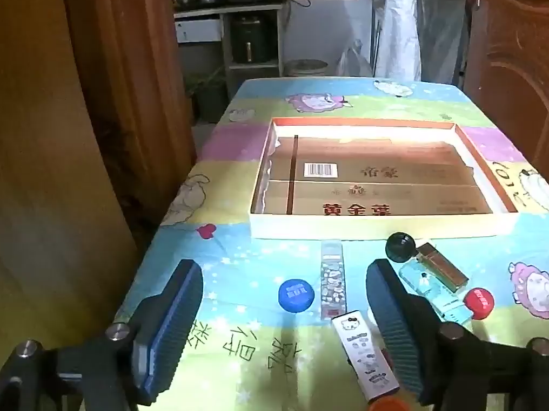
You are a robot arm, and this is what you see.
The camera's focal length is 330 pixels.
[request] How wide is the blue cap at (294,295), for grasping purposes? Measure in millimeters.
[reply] 30
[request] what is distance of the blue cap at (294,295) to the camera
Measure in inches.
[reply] 10.5
